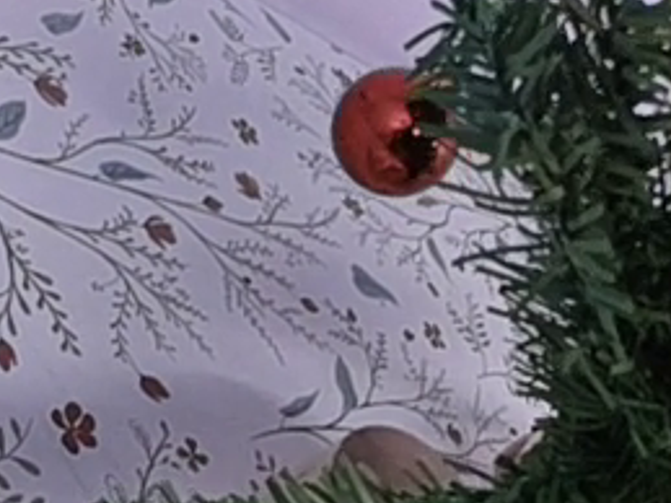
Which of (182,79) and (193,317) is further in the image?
(182,79)

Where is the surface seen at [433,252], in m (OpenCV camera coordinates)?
(0.057, 0.001, 0.512)

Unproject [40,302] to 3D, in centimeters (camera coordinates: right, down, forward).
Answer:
(-9.7, 1.6, 28.0)

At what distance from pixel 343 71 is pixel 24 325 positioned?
34.9 centimetres

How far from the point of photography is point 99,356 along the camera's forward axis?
28.6 cm

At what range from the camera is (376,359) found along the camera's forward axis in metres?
0.406

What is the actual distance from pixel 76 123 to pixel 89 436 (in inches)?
5.47

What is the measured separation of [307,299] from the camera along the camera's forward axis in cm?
39.3

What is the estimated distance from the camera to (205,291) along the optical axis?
346mm

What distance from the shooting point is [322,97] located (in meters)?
0.524

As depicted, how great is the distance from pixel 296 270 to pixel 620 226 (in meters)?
0.257

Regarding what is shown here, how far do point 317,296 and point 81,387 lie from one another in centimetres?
14.9

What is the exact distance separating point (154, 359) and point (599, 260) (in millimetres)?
194

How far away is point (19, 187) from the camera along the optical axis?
30.3cm

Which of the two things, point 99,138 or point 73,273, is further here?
point 99,138

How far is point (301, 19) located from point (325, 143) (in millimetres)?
151

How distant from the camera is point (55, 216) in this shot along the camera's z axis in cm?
30.8

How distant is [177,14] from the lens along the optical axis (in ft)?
1.495

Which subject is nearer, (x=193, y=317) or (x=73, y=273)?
(x=73, y=273)

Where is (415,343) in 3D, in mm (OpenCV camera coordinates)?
(40, 46, 439)

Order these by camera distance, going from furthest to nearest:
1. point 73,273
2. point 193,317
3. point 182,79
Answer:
point 182,79
point 193,317
point 73,273

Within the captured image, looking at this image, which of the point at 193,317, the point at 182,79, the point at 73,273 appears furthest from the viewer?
the point at 182,79

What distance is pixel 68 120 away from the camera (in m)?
0.343
